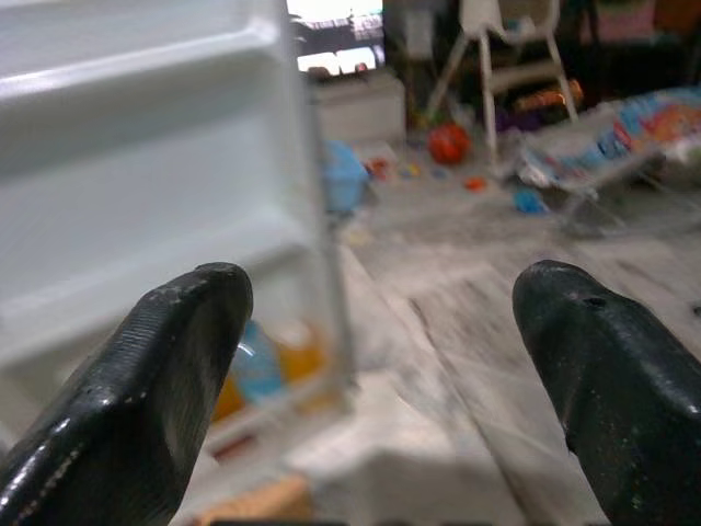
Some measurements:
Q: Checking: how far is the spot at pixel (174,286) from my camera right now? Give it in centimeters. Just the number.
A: 8.4
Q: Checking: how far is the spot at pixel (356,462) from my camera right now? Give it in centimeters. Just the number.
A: 92.5
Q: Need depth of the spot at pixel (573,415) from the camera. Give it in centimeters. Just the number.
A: 8.1
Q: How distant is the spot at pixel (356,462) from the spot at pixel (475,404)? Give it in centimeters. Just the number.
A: 30.0
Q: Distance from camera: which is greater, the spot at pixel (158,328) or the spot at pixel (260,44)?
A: spot at pixel (260,44)
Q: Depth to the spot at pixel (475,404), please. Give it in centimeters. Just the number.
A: 100.8
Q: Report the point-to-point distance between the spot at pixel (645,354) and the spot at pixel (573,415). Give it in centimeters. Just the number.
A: 2.2
